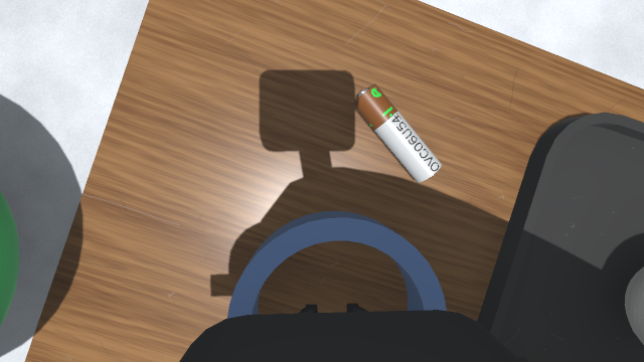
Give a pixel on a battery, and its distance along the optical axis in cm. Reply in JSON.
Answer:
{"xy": [396, 134], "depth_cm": 14.8}

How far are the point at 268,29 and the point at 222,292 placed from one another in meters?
0.13

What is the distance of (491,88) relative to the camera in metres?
0.16

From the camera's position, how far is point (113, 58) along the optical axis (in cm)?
15.6

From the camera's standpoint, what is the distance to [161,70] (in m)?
0.15

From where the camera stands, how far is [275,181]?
0.16 meters

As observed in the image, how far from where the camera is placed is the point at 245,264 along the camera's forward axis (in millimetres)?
160

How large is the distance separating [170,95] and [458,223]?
0.16 meters

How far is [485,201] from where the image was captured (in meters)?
0.17

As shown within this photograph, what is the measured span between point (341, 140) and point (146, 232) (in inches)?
4.16

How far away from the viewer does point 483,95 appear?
16.4 centimetres

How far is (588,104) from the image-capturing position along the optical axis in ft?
0.55

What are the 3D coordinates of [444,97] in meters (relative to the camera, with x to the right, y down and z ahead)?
(0.062, -0.042, 0.163)

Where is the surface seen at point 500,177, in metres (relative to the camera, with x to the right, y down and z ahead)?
(0.092, -0.002, 0.166)

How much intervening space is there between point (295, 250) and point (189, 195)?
6.1 centimetres
